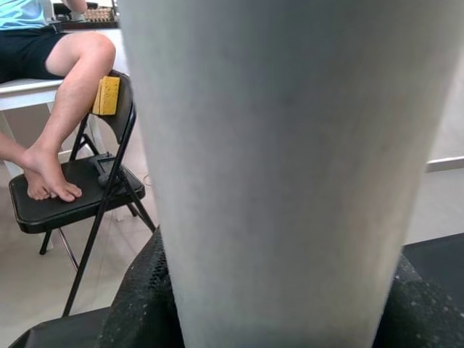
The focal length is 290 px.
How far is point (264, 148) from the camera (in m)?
0.045
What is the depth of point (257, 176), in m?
0.047
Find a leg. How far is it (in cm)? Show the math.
Pixel: (81, 57)
Edge pixels: (49, 186), (86, 33)
Span in pixels = √((86 - 49)² + (186 - 33)²) = 157 px
Actual span ≈ 47.8 cm
Distance from the camera = focal length × actual span / span in pixels = 290 × 47.8 / 157 = 88.3 cm
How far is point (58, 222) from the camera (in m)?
0.774
